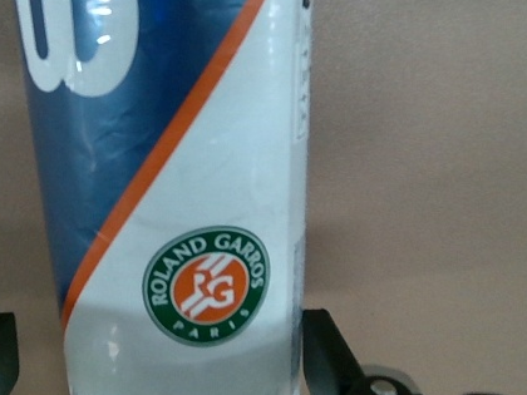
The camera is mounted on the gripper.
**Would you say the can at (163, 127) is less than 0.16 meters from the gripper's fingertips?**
yep

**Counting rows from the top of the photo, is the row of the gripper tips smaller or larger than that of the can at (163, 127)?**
larger

